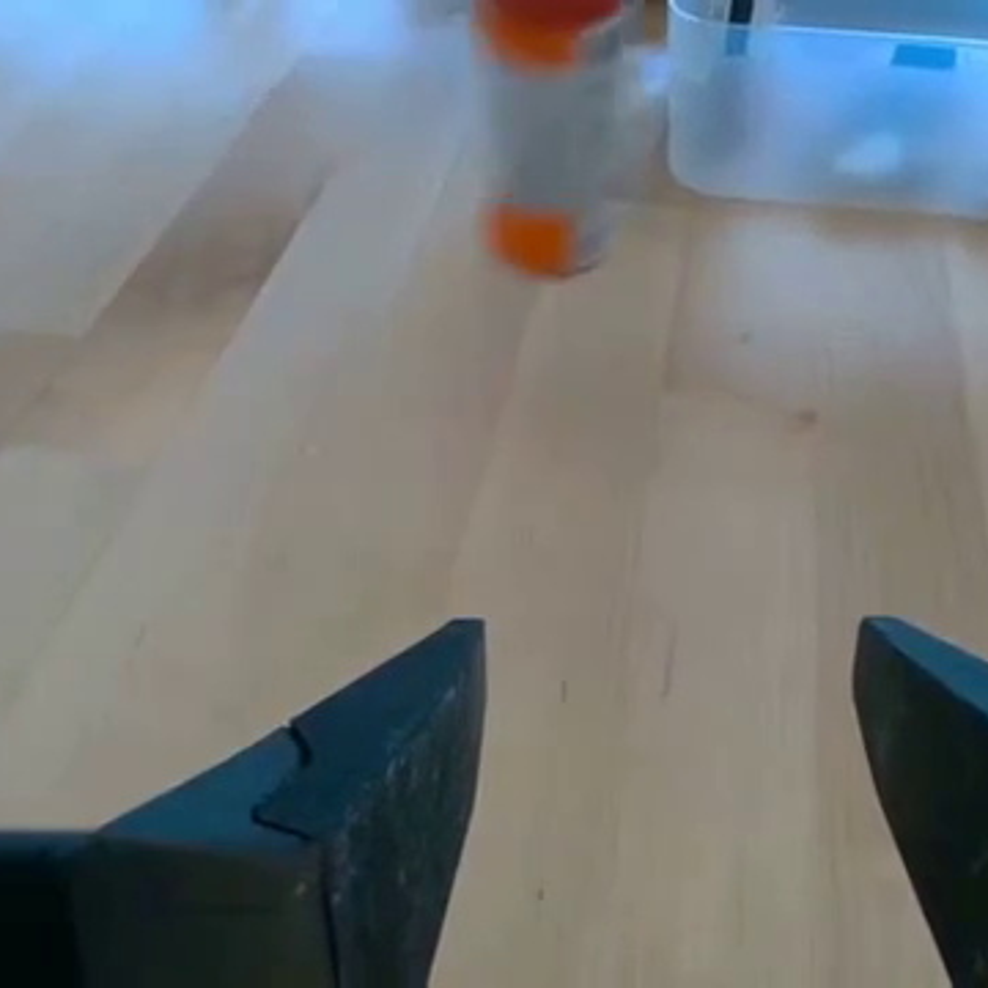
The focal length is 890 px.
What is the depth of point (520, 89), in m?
0.276
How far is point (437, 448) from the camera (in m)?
0.265
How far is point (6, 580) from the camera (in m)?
0.232
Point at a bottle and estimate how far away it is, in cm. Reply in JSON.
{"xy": [553, 39], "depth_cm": 26.3}
